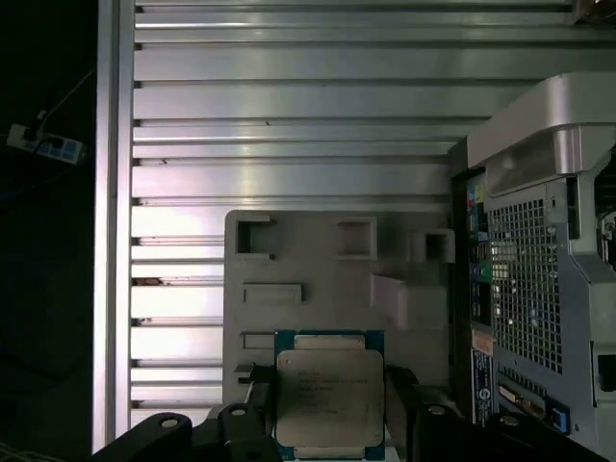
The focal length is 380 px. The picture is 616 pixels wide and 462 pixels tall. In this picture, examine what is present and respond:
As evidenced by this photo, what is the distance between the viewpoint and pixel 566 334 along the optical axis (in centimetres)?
22.6

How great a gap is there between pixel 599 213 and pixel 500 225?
13.9 centimetres

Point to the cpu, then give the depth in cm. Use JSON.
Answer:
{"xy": [329, 398], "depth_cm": 15.1}

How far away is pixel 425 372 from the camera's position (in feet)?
1.198

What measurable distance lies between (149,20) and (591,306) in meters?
0.448

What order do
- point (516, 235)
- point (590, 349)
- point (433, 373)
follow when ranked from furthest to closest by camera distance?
point (433, 373) > point (516, 235) > point (590, 349)

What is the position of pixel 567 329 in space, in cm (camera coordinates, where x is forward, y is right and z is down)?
(22.4, 15.5, 5.5)

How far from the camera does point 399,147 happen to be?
381 millimetres

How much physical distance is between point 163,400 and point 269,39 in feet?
1.234

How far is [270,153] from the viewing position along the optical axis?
0.381 m

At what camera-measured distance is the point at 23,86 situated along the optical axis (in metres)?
1.206

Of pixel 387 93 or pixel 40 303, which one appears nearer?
pixel 387 93

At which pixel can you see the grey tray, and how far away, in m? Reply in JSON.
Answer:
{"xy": [327, 254], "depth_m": 0.369}

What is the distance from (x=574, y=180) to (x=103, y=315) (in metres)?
0.402

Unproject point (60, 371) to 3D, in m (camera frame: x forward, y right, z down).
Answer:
(1.189, -0.777, 0.424)

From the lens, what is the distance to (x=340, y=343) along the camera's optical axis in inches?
6.15

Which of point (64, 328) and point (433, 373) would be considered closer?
point (433, 373)

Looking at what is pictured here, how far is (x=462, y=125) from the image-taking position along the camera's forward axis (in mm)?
382

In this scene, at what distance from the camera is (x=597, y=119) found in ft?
0.695
